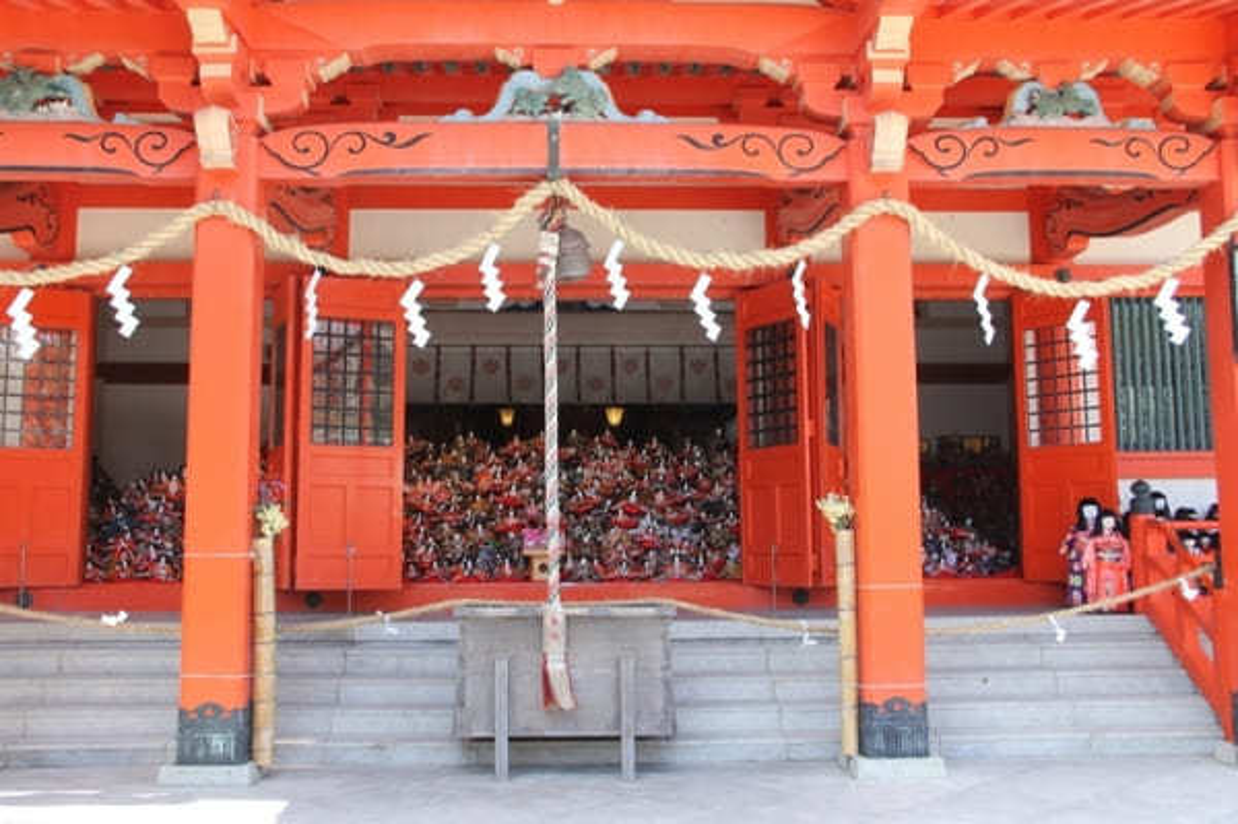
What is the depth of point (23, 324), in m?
6.625
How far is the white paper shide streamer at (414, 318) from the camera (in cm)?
694.9
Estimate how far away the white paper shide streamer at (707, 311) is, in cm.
683.6
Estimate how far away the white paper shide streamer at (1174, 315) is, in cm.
707.4
